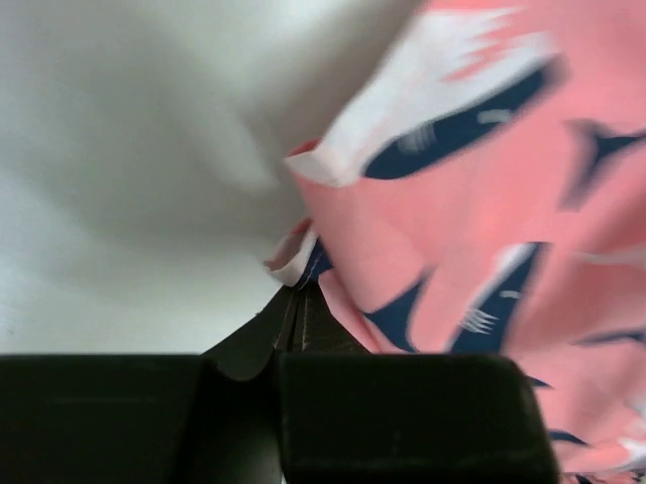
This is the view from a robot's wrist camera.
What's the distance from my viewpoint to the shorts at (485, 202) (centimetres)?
About 15 cm
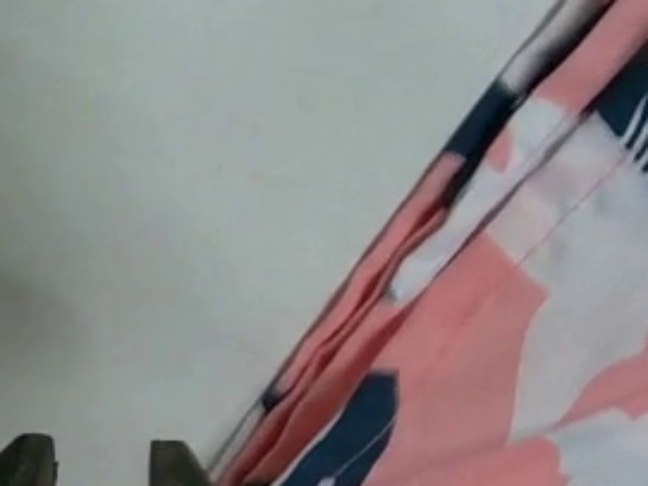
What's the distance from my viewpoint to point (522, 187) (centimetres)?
About 20 cm
